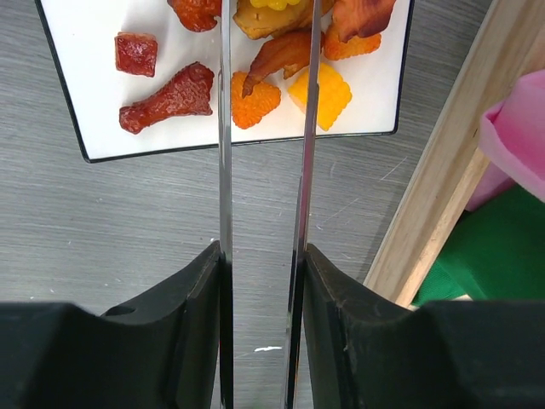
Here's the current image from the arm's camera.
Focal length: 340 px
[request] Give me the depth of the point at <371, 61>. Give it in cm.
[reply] 22 cm.
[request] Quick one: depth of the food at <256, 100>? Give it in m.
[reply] 0.21 m.
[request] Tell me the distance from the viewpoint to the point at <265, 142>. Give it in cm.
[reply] 24 cm.
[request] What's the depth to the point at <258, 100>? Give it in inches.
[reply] 8 in.
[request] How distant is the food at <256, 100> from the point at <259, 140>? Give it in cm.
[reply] 3 cm.
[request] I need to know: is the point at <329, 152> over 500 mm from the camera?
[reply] Nope.
